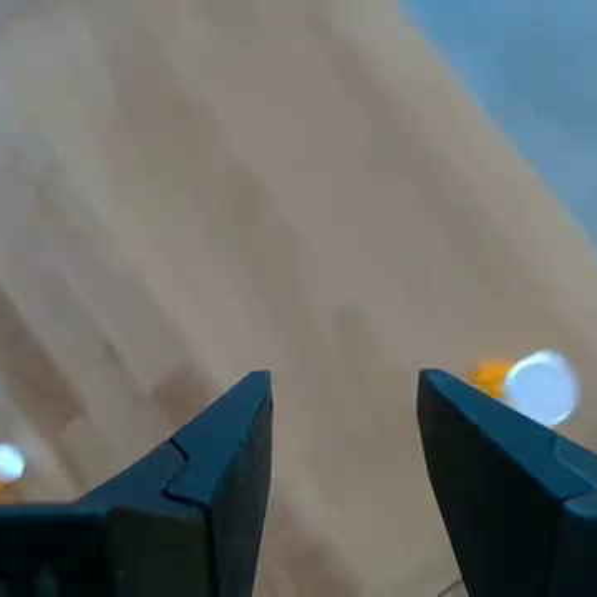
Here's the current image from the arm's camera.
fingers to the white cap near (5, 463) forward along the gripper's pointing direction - 238 millimeters.
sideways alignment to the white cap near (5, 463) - 235 millimeters left.
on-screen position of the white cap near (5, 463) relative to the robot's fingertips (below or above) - Below.
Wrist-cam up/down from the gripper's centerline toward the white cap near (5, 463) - Down.
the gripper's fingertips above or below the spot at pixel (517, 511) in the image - Above.
